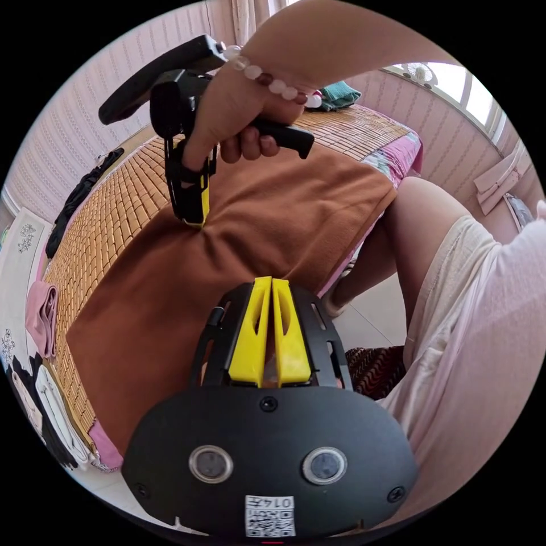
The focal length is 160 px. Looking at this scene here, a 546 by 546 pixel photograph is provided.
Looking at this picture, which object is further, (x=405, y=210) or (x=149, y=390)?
(x=405, y=210)

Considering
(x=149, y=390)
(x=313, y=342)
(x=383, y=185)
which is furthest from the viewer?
(x=383, y=185)

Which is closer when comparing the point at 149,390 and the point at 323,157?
the point at 149,390

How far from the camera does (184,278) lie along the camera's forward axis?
14.5cm

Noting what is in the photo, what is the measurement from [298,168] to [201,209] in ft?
0.471

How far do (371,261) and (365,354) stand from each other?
0.232m

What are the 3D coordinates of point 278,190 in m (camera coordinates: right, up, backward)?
(0.006, 0.108, -0.179)

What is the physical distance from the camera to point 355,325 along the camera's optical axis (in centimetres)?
55.2

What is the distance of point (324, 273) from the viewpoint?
0.434ft

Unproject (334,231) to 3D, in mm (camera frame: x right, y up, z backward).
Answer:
(57, 45, -144)

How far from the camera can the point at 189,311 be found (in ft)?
0.446

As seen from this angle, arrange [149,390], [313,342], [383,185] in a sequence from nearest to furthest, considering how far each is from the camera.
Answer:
1. [313,342]
2. [149,390]
3. [383,185]

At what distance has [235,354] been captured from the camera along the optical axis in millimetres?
68

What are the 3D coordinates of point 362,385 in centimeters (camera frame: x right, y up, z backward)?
(17.5, -21.3, -24.9)

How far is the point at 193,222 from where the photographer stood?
149 millimetres

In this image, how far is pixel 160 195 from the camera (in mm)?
225

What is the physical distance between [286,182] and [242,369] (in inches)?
7.97

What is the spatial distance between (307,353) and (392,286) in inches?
29.05

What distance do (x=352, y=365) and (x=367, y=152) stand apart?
50.9cm

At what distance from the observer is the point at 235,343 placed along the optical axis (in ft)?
0.237

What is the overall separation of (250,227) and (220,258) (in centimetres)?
4.4

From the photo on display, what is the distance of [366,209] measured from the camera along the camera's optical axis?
151mm

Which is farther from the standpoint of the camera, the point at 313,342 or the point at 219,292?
the point at 219,292
